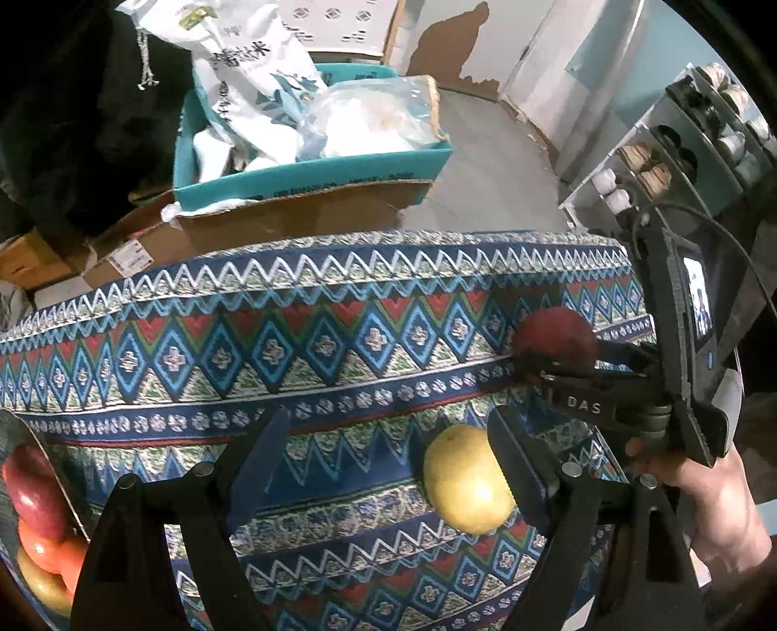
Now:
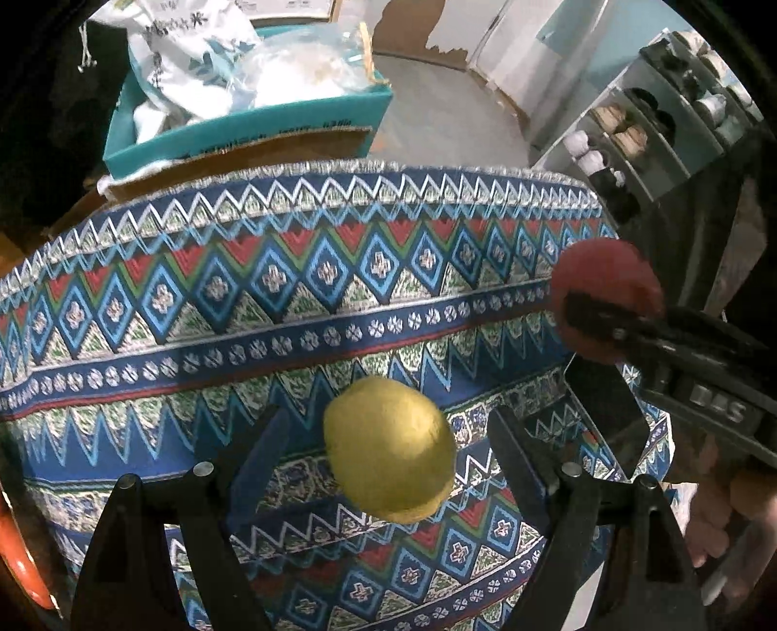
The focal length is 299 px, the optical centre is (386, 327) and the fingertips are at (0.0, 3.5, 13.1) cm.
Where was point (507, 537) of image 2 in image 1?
[508, 567]
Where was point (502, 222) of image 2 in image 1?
[528, 289]
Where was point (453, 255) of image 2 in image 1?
[482, 323]
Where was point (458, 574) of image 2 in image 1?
[467, 595]
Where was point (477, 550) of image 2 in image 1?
[484, 577]
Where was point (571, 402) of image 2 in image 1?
[597, 438]
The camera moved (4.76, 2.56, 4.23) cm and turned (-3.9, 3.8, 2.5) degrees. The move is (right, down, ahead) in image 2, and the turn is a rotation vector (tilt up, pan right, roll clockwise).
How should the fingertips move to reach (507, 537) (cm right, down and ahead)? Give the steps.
Match in image 1: (508, 567)
Lens distortion: too large to triangulate
Estimated depth: about 16.4 cm
Right of the camera: about 8.8 cm
Down from the camera: about 15.2 cm
From the fingertips = (right, down, depth) - fingertips = (8.8, 15.2, 16.4) - (0.0, 3.5, 13.1) = (8.8, 11.7, 3.3) cm
Between the fingers? no
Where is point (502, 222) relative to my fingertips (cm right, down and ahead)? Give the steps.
Match in image 1: (528, 289)
Lens distortion: too large to triangulate
Estimated depth: about 23.7 cm
Right of the camera: about 10.3 cm
Down from the camera: about -9.2 cm
From the fingertips = (right, down, depth) - fingertips = (10.3, -9.2, 23.7) - (0.0, 3.5, 13.1) = (10.3, -12.7, 10.6) cm
Between the fingers? no
